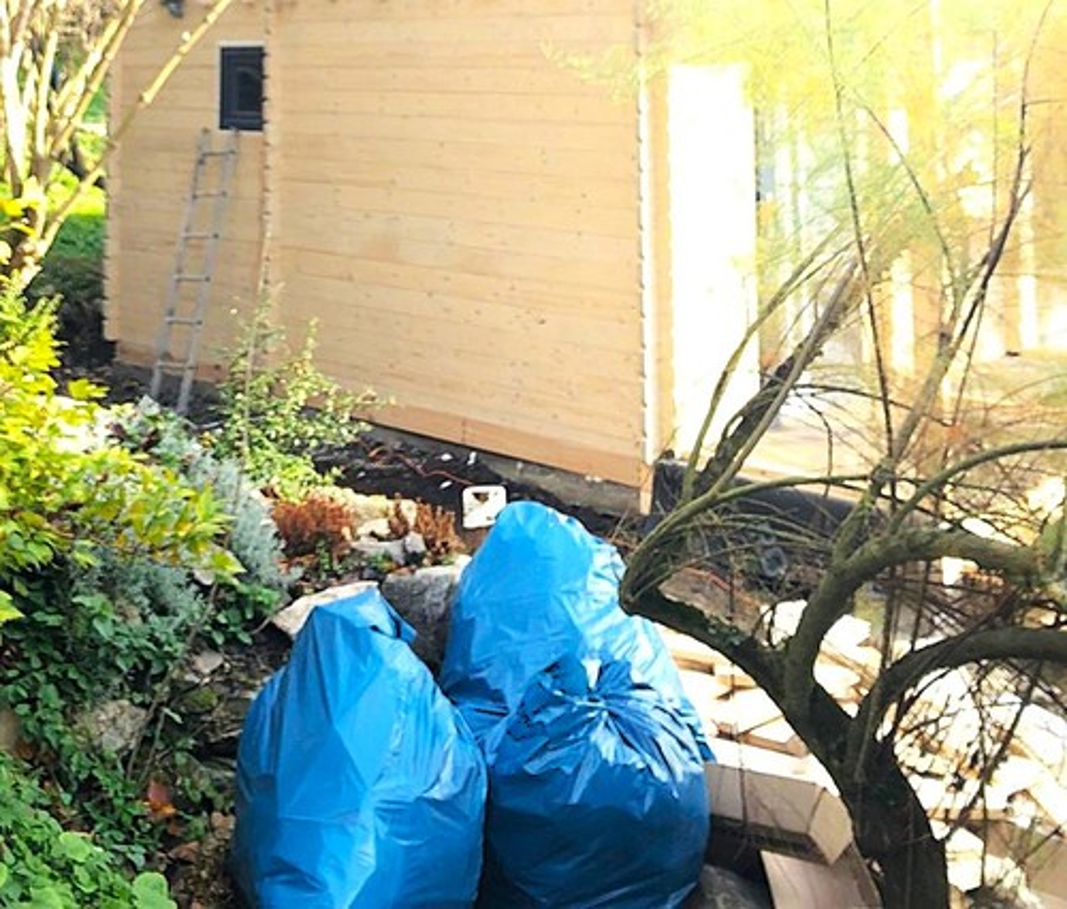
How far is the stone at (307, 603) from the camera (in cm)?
518.0
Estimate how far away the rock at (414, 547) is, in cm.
608.6
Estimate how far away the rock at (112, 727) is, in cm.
420.7
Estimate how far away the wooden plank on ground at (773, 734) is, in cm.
439.1
